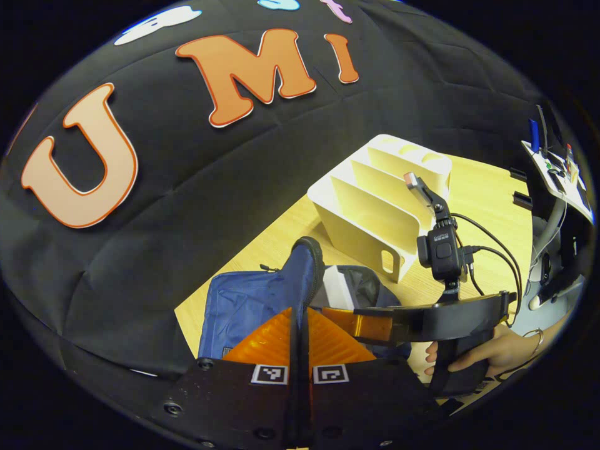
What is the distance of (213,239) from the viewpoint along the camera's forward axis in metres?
0.544

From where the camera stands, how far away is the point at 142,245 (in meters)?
0.380

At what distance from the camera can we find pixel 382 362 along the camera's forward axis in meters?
0.063

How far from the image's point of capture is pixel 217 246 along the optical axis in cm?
56.9

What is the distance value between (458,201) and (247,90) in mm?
666

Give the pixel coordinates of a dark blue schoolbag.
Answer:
[249, 306]

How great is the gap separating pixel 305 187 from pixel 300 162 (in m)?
0.121

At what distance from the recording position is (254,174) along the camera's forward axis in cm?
53.0

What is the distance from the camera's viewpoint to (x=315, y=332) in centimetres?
10.4

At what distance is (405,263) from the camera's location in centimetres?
40.2

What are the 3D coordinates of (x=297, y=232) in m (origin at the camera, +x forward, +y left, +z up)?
(0.627, 0.009, -0.026)

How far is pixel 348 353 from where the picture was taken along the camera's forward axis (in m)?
0.080

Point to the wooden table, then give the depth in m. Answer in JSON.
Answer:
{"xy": [274, 244], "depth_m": 0.625}

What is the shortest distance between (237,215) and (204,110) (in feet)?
1.132

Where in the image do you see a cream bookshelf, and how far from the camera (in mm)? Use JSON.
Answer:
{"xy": [380, 200], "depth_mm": 379}

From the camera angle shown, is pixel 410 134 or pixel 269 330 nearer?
pixel 269 330

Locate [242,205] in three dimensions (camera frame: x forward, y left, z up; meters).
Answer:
(0.560, 0.167, 0.066)

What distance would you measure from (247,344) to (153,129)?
17.23 inches
